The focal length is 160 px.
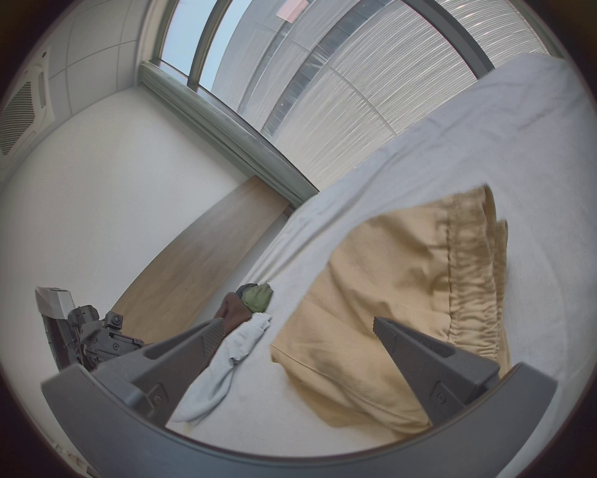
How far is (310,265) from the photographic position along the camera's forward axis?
1.300 ft

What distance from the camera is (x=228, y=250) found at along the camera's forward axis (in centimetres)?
95.8

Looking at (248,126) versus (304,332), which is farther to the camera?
(248,126)

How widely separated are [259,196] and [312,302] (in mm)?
1172

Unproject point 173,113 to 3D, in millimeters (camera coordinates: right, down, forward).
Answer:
(-1245, -1260, 1084)

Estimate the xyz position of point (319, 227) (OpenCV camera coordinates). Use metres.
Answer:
(0.069, -0.039, 0.514)

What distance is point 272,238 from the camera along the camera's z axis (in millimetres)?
1197

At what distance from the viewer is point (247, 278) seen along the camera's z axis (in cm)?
82.7

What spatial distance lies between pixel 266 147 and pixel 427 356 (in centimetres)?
130.8

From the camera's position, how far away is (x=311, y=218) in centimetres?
71.6

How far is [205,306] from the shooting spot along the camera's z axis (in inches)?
30.37

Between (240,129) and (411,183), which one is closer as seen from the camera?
(411,183)

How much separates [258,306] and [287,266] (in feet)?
0.55

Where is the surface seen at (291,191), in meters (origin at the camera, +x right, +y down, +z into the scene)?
(-0.057, -0.382, 1.256)

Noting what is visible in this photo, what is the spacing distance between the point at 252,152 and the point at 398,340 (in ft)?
4.31

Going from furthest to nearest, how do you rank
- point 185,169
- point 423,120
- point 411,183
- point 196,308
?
point 185,169 > point 196,308 > point 423,120 > point 411,183

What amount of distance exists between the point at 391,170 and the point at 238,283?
943 millimetres

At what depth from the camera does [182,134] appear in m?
1.09

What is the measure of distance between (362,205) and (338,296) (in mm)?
298

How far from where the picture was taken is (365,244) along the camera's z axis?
0.625 feet

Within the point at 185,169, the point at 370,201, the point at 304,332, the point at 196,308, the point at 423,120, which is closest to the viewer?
the point at 304,332

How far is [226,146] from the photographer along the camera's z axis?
1155 millimetres

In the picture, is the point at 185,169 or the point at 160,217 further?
the point at 185,169
